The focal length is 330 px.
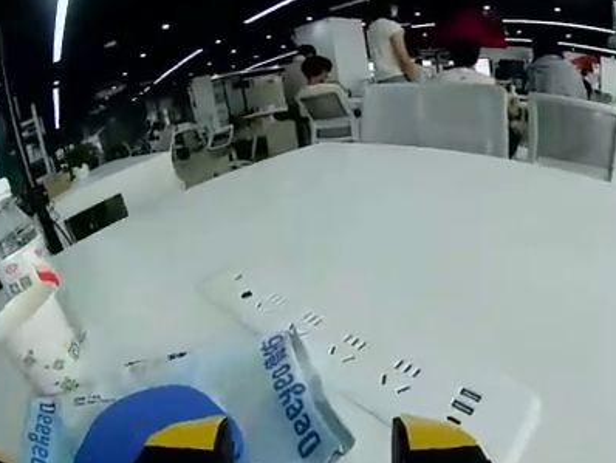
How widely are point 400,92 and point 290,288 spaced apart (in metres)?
0.859

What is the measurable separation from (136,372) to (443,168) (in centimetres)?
58.3

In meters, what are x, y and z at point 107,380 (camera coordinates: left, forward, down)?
(0.146, 0.187, 0.102)

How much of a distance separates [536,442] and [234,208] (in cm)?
51.1

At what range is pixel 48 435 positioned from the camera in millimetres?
138

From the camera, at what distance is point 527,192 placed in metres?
0.428

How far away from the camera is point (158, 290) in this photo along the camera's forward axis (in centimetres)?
33.3

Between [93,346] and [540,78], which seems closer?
[93,346]

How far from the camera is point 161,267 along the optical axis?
1.260 feet

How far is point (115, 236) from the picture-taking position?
55.6 centimetres

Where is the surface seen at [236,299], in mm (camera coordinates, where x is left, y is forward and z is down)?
(65, 289, 61)

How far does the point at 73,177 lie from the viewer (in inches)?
94.59

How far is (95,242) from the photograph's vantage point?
556 millimetres

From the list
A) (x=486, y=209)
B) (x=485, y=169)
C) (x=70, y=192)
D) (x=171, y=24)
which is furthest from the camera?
(x=171, y=24)

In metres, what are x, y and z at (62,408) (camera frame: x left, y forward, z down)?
(0.179, 0.161, 0.119)

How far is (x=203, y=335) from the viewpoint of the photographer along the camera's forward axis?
0.249m

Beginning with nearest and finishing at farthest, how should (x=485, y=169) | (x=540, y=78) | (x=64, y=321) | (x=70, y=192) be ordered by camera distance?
(x=64, y=321), (x=485, y=169), (x=540, y=78), (x=70, y=192)

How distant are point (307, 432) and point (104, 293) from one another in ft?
1.098

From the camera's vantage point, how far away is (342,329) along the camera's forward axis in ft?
0.759

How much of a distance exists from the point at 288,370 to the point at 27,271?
0.782 ft

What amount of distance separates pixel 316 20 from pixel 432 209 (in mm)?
5727

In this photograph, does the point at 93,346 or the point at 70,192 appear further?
the point at 70,192
